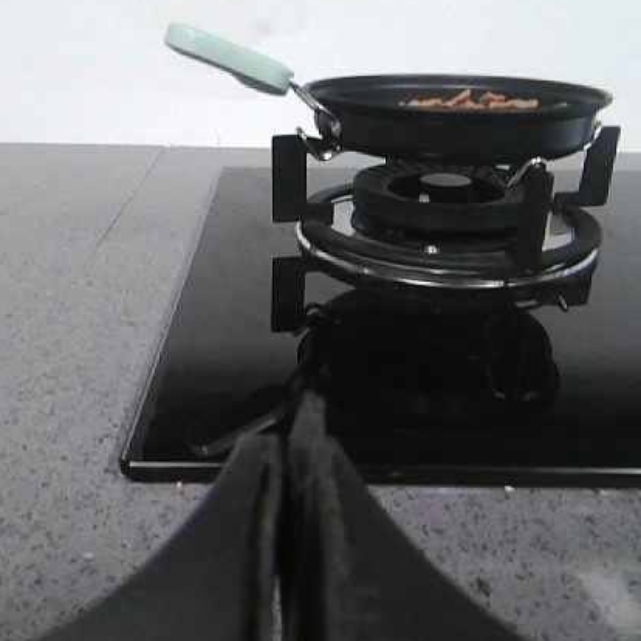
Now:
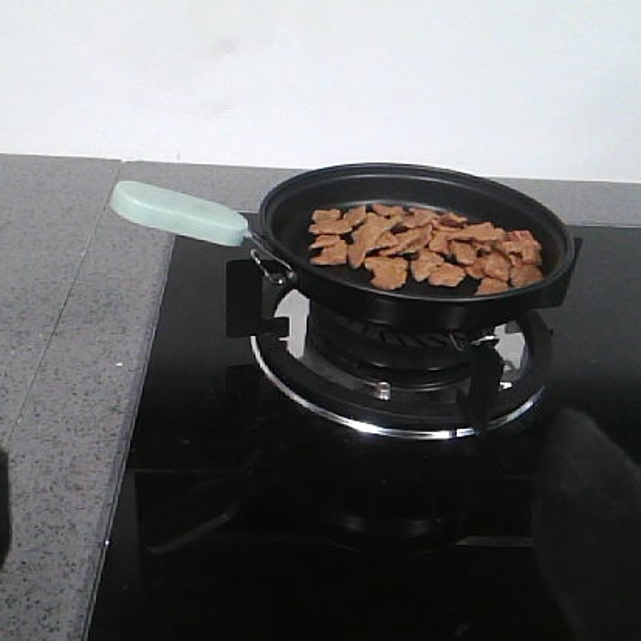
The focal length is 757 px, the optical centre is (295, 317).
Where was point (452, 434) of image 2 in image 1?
[505, 284]
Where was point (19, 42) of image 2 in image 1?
[71, 33]
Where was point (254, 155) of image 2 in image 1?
hidden
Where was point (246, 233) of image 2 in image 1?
[292, 78]
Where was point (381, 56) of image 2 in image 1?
[409, 32]
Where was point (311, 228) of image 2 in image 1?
hidden
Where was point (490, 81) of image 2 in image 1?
[514, 52]
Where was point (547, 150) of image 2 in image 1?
hidden
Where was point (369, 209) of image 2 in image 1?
hidden
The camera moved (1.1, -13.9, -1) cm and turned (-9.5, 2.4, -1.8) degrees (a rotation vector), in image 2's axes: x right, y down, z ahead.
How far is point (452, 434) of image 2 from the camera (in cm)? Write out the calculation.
Match in image 1: (505, 284)
Lens distortion: small
Without the rotation = (505, 284) rotated by (9.5, -2.4, 1.8) degrees = (478, 163)
Parallax in y = 163 − 434 = -271 px
Pixels from centre = 163 − 317 = -154 px
Depth = (focal length × move down − pixels from centre × move ahead) ÷ parallax = (757 × (-13.9) − (-154) × (-1)) ÷ (-271) = (-10522.3 − 154) ÷ (-271) = -10676.3 ÷ (-271) = 39.4 cm
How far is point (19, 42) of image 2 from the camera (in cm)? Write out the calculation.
Match in image 1: (71, 33)
Lens distortion: small
Without the rotation = (71, 33) rotated by (9.5, -2.4, 1.8) degrees = (28, -135)
Parallax in y = -135 − 42 = -177 px
Pixels from centre = -135 − 317 = -452 px
Depth = (focal length × move down − pixels from centre × move ahead) ÷ parallax = (757 × (-13.9) − (-452) × (-1)) ÷ (-177) = (-10522.3 − 452) ÷ (-177) = -10974.3 ÷ (-177) = 62.0 cm
